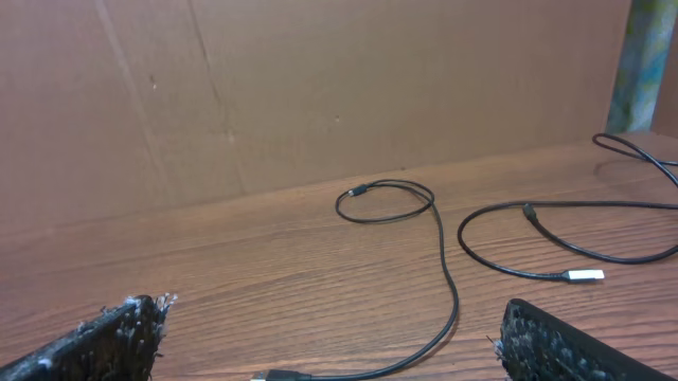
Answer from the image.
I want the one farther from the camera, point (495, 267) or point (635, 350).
point (495, 267)
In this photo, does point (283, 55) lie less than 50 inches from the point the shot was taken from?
yes
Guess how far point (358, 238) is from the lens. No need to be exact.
18 inches
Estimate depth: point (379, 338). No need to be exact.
12 inches
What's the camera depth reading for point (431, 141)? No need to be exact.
24 inches
